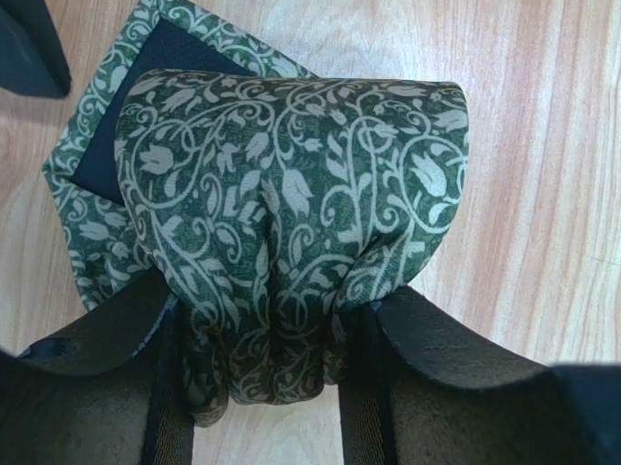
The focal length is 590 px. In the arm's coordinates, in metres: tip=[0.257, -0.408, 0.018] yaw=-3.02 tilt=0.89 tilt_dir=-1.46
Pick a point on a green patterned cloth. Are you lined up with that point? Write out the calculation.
Green patterned cloth: at (290, 176)
Going straight down, the gripper lands at: (273, 241)
Gap right in the image ~ 0.002 m
Gap up in the image ~ 0.016 m
Image right, in the arm's axes = (cos(yaw), sin(yaw)) = (cos(-3.02), sin(-3.02)) = (-0.993, -0.121)
Image up, in the arm's axes = (-sin(yaw), cos(yaw)) = (0.121, -0.993)
Move = gap right * image right + gap up * image up = 0.002 * (-0.993, -0.121) + 0.016 * (0.121, -0.993) = (0.000, -0.016) m
Target = tip + move = (0.257, -0.408) + (0.000, -0.016) = (0.257, -0.424) m
Distance to move = sqrt(0.000**2 + (-0.016)**2) = 0.016 m
Lined up (within 0.02 m)? 0.016 < 0.02, so yes
